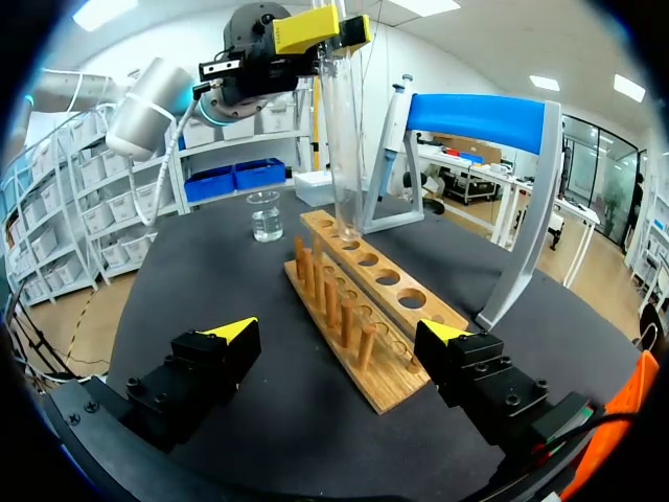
Input: How far off is point column 462, row 85 from whoever took this picture?
Output: 9.0 feet
Input: When you look at this picture and think about how far things are from the camera, which would you say is nearer, point column 388, row 93 or point column 452, row 160?
Output: point column 452, row 160
Input: Which is nearer to us in this shot, point column 413, row 393 or point column 313, row 184?
Output: point column 413, row 393
